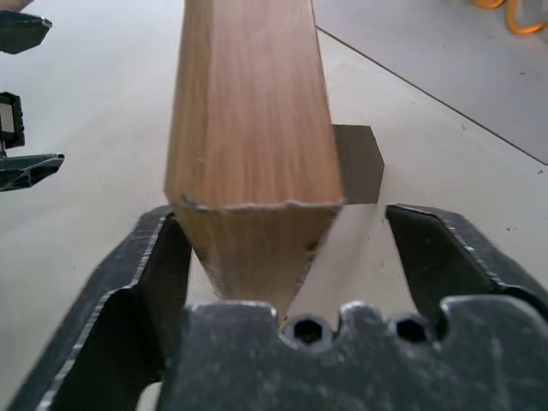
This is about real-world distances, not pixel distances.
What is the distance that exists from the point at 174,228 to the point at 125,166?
227 mm

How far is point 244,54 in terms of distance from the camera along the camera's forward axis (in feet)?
0.25

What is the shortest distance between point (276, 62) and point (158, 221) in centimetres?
4.5

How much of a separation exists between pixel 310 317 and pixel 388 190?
154 mm

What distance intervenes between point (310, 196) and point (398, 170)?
0.15m

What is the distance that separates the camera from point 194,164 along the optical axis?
2.62 inches

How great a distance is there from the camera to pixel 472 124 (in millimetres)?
202

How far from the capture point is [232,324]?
0.181ft

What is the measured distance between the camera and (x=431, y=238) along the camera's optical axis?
79mm

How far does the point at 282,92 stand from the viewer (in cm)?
7.4

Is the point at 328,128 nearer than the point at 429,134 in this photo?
Yes

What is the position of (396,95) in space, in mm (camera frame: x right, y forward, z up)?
(86, 229, 75)

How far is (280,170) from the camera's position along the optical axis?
0.221 ft

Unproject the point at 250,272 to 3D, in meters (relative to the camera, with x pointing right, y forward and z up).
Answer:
(-0.005, 0.085, -0.017)

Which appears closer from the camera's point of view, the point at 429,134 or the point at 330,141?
the point at 330,141

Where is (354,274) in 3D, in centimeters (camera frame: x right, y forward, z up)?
(4.4, 17.5, -3.6)

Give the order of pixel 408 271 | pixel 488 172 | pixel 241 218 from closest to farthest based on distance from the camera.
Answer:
pixel 241 218 < pixel 408 271 < pixel 488 172

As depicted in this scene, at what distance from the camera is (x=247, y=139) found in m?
0.07

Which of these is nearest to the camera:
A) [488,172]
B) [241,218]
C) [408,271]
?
[241,218]

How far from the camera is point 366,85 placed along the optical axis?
0.24 meters

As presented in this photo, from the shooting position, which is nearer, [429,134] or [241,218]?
[241,218]

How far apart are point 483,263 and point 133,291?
0.217 feet
